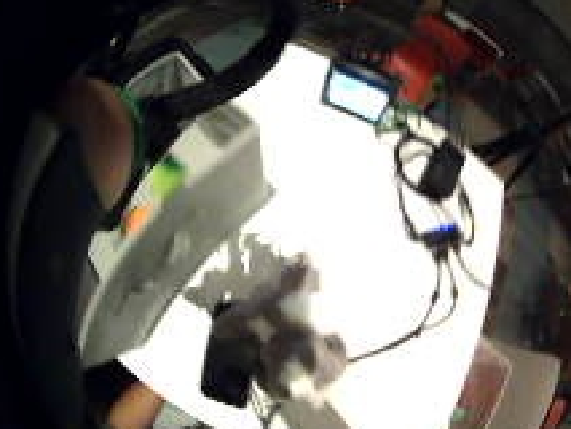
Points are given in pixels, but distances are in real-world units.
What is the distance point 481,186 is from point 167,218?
1.981ft

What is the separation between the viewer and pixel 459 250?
31.6cm

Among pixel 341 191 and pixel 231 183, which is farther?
pixel 341 191

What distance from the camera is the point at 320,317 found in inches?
11.52

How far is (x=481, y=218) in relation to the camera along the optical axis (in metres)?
0.35

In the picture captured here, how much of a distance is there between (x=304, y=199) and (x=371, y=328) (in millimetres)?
228

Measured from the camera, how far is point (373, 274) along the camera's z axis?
1.025ft

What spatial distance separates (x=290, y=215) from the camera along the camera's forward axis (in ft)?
1.12

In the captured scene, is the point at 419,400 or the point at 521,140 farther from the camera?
the point at 521,140

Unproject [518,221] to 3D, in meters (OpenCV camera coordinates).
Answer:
(2.040, 0.008, 1.164)

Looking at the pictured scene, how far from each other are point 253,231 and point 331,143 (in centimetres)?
20.8

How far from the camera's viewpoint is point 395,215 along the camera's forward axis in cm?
34.4

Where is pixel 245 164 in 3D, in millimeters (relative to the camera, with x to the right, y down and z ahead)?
(-40, -46, 207)

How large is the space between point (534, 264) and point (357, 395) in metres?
2.28

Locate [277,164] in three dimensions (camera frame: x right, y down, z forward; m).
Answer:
(-0.016, -0.082, 0.367)

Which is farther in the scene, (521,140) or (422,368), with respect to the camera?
(521,140)

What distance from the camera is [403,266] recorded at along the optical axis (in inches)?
12.44

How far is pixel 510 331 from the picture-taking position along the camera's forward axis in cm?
90.2

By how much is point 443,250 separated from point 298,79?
47.2 cm

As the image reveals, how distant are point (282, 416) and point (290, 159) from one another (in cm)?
41.3

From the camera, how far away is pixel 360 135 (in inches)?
15.56
